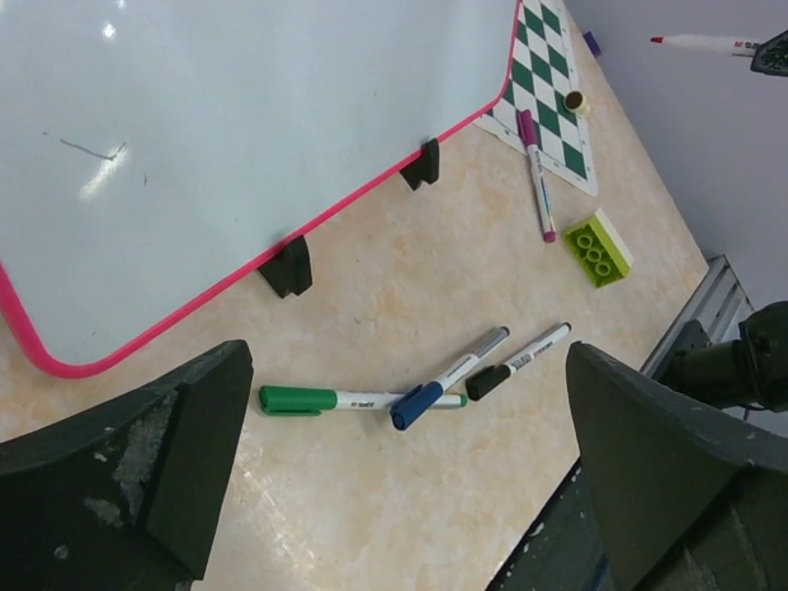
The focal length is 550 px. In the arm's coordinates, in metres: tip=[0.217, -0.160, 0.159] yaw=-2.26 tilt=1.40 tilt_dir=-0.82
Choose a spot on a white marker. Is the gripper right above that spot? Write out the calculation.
White marker: at (494, 374)
Where the gripper would land: (214, 448)
Gap right in the image ≈ 0.184 m
Gap up in the image ≈ 0.071 m
Image right, in the arm's axes = (cos(yaw), sin(yaw)) = (cos(-2.26), sin(-2.26)) = (-0.636, -0.772)
Image up, in the arm's axes = (-sin(yaw), cos(yaw)) = (0.772, -0.636)
Move = gap right * image right + gap up * image up = 0.184 * (-0.636, -0.772) + 0.071 * (0.772, -0.636) = (-0.062, -0.187) m
Target = tip + move = (0.217, -0.160) + (-0.062, -0.187) = (0.155, -0.347) m
Distance to move = sqrt((-0.062)^2 + (-0.187)^2) = 0.197 m
Lined up (within 0.02 m)? 0.197 >= 0.02, so no
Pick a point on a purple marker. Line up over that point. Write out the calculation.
Purple marker: at (527, 128)
Where the gripper would land: (214, 448)
Gap right in the image ≈ 0.250 m
Gap up in the image ≈ 0.333 m
Image right, in the arm's axes = (cos(yaw), sin(yaw)) = (cos(-2.26), sin(-2.26)) = (-0.636, -0.772)
Image up, in the arm's axes = (-sin(yaw), cos(yaw)) = (0.772, -0.636)
Move = gap right * image right + gap up * image up = 0.250 * (-0.636, -0.772) + 0.333 * (0.772, -0.636) = (0.098, -0.405) m
Target = tip + move = (0.217, -0.160) + (0.098, -0.405) = (0.315, -0.565) m
Distance to move = sqrt(0.098^2 + (-0.405)^2) = 0.417 m
Lined up before the move (within 0.02 m)? 0.417 >= 0.02, so no
